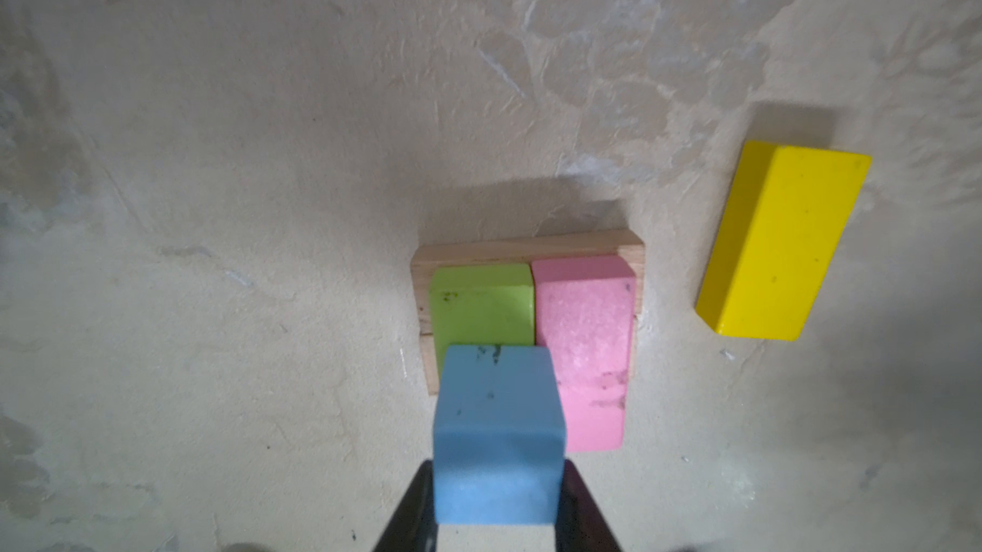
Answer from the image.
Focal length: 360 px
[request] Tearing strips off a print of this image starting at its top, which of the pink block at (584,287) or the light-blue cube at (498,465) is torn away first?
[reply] the pink block
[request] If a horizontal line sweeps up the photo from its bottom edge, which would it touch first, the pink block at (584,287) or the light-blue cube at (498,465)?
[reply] the light-blue cube
